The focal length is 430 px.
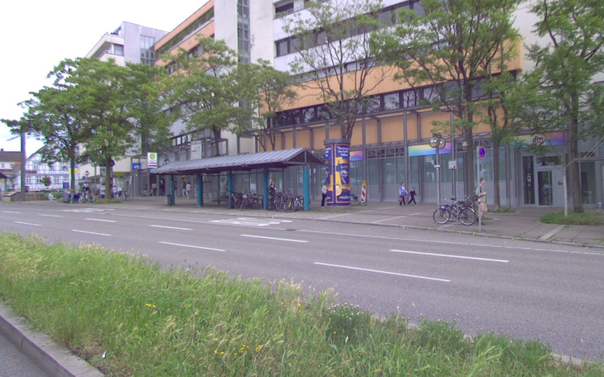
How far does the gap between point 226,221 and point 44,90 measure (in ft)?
101

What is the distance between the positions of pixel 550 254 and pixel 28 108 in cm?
4471

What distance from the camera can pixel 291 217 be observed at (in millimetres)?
23474

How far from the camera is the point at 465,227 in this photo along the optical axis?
16.7 metres

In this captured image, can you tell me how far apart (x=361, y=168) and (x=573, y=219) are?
1935cm

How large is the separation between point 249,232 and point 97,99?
1150 inches

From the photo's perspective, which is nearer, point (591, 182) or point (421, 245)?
point (421, 245)

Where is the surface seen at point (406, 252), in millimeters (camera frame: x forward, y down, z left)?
(10788, 1581, -2655)

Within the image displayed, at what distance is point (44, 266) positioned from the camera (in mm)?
6563

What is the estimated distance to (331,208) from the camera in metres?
25.2

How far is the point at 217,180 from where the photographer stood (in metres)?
37.7

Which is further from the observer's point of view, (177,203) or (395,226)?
(177,203)

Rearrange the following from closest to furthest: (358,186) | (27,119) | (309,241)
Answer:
(309,241), (358,186), (27,119)

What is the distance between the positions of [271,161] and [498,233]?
14227mm

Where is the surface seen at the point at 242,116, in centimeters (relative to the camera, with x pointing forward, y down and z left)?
(2916, -465, 390)

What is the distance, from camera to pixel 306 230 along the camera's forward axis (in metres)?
18.0

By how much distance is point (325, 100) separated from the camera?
1260 inches

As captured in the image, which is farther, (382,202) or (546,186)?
(382,202)

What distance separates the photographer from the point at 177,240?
45.6 ft

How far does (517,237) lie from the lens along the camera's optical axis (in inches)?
525

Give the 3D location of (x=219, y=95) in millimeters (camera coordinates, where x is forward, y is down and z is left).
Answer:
(34263, -7044, 6392)

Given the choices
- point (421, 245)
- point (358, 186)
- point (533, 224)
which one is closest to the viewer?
point (421, 245)

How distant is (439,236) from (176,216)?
17288 millimetres
